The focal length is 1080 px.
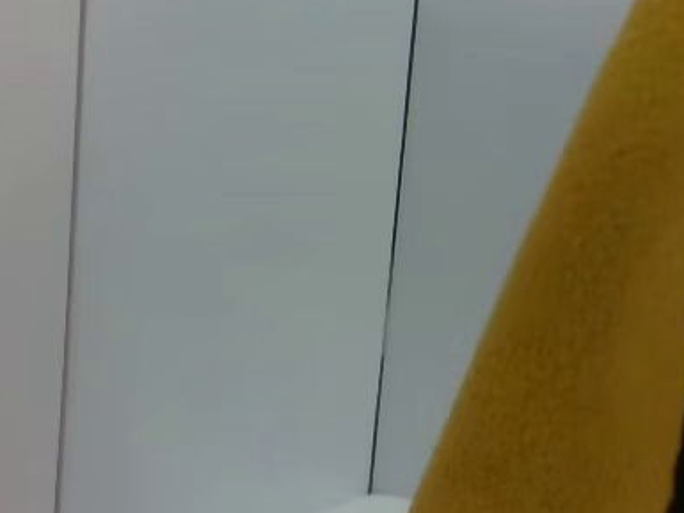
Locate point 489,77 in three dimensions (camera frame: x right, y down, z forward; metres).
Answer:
(0.113, -0.137, 0.841)

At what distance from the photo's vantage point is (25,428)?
1.688 feet

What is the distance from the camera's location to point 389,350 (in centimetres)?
87.5

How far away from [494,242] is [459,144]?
0.081 meters

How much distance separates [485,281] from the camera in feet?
2.795

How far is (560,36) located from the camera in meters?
0.825

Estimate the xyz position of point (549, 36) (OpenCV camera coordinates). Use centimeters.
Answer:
(15.6, -16.5, 82.7)

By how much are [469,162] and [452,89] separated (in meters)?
0.058

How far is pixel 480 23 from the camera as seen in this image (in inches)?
33.09

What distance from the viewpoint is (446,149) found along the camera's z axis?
33.61 inches

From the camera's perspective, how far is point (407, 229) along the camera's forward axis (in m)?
0.866

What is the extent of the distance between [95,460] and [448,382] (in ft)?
1.218

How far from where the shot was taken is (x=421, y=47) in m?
0.854

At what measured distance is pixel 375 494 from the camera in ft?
2.893

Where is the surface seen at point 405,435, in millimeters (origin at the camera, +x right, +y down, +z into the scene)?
(52, 147, 876)

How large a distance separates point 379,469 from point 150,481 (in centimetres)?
31.3
